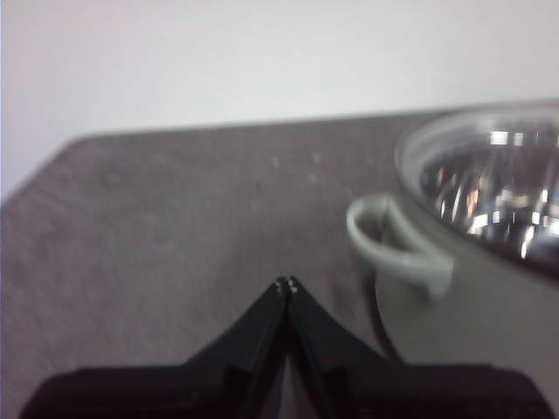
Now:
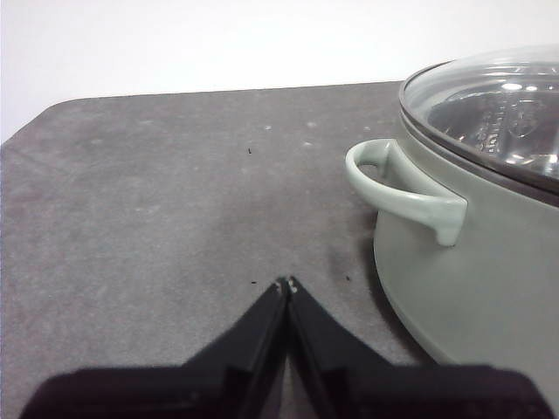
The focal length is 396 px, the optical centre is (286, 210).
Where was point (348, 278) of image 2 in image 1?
[351, 313]
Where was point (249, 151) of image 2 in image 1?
[257, 186]
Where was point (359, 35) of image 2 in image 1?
[361, 71]
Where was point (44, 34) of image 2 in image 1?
[63, 72]
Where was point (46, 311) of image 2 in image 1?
[72, 347]
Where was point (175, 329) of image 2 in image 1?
hidden
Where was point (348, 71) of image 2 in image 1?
[352, 104]
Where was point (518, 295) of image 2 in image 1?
[499, 347]
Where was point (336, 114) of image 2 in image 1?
[340, 148]
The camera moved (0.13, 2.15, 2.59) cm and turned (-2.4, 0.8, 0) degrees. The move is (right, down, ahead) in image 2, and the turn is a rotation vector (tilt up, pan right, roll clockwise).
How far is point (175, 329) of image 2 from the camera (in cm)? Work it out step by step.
In image 1: hidden, so can't triangulate
Depth by eye ≈ 27.6 cm
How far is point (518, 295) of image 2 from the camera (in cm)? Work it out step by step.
In image 1: (499, 347)
Lens distortion: small
With the camera's turn undone = (499, 347) rotated by (2.4, -0.8, 0) degrees = (489, 328)
Disparity in y = 328 - 295 = 33 px
Pixels from centre = 328 - 210 = 118 px
Depth = (focal length · move down - pixels from centre · move ahead) / disparity = (396 · 2.15 - 118 · 2.59) / 33 = (851.4 - 305.62) / 33 = 545.78 / 33 = 16.5 cm
